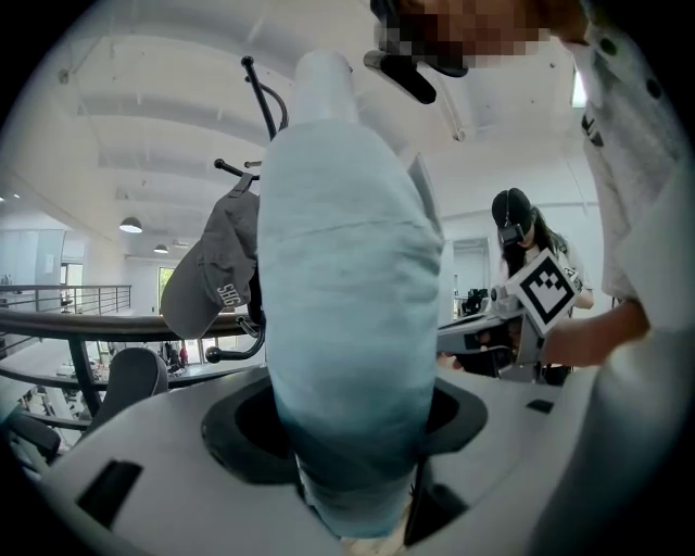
Prompt: How far away does the spot at (252, 203) sit from the point where this was shot?
1: 237 millimetres
2: 471 millimetres
3: 1859 millimetres
4: 936 millimetres
Response: 1

Prompt: Which of these is closer to the viewer: the spot at (324, 142) or the spot at (442, 338)?
1: the spot at (442, 338)
2: the spot at (324, 142)
Response: 2

Prompt: So how far away from us is the spot at (234, 217) in this picture?
1: 109 millimetres
2: 29 millimetres
3: 212 millimetres
4: 57 millimetres
Response: 3

Prompt: Does the spot at (383, 280) appear deeper in the image than the spot at (224, 280)?
1: No
2: Yes
Response: 1

Prompt: The spot at (234, 217) is how far from the spot at (383, 280)?
1: 259 millimetres
2: 674 millimetres
3: 418 millimetres
Response: 1

Prompt: Let me know the depth of the spot at (213, 277).
1: 70 millimetres
2: 351 millimetres
3: 205 millimetres
4: 119 millimetres
Response: 3

